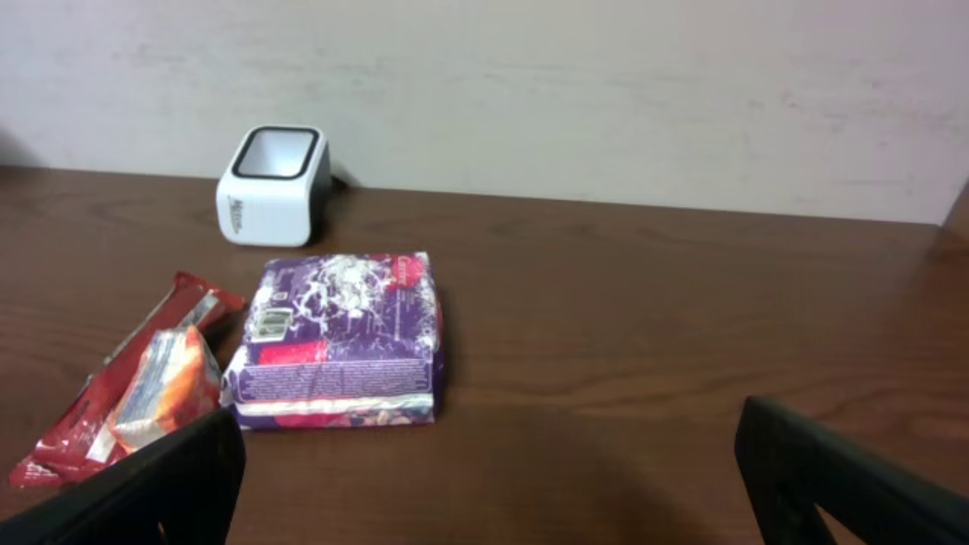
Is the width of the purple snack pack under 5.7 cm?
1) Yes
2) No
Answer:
2
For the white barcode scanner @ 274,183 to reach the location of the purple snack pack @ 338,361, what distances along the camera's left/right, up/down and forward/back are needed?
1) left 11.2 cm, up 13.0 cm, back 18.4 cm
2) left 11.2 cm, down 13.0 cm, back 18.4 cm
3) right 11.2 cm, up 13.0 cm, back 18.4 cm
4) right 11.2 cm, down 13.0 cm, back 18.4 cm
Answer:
4
